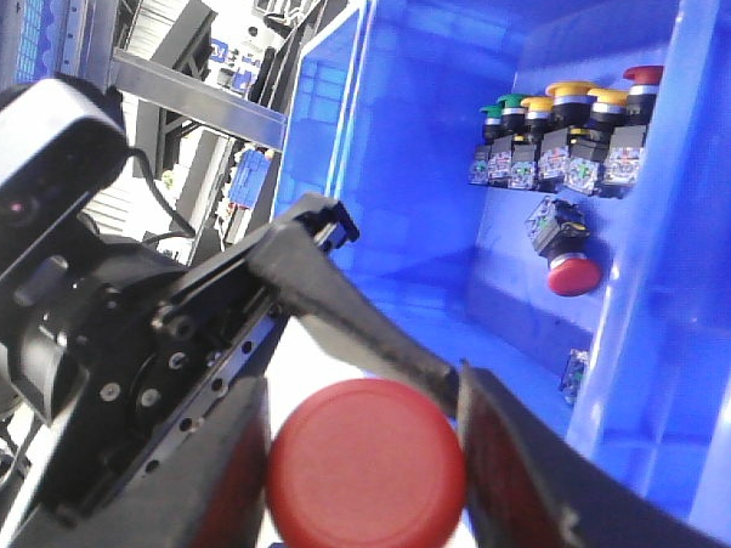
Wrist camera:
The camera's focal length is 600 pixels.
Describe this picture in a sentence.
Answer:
A black robotic gripper holds a round red object near a blue bin that has several colored push buttons inside.
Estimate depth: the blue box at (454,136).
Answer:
About 60.4 cm.
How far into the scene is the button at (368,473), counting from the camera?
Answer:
About 11.1 cm.
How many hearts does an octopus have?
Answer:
An octopus has three hearts.
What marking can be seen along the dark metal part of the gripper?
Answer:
It has a row of small round holes or screws along it.
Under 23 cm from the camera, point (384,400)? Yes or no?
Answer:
Yes.
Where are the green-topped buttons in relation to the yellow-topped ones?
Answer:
Next to them, in the same row
